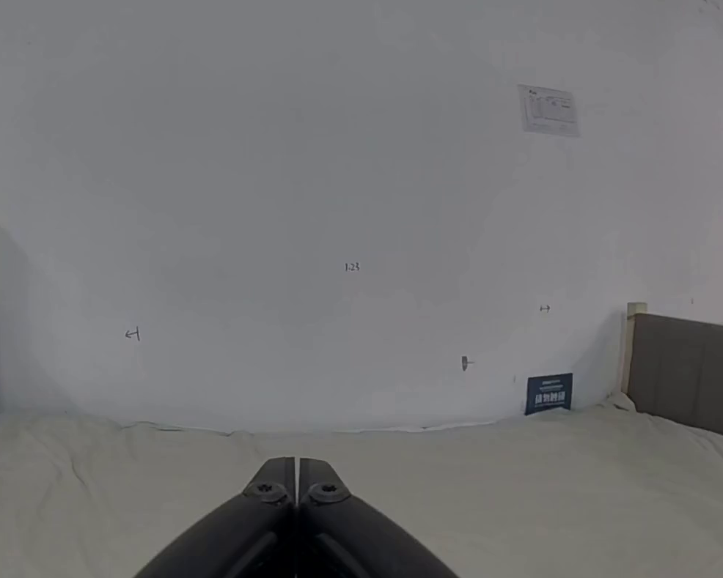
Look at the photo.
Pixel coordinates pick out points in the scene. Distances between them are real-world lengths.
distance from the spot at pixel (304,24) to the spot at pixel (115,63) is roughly 24.5 inches
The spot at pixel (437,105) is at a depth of 46.6 inches.
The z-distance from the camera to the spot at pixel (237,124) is 43.7 inches.
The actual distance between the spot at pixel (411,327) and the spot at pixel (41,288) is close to 45.6 inches.
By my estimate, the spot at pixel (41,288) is 41.3 inches from the camera.
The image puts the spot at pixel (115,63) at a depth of 41.0 inches.
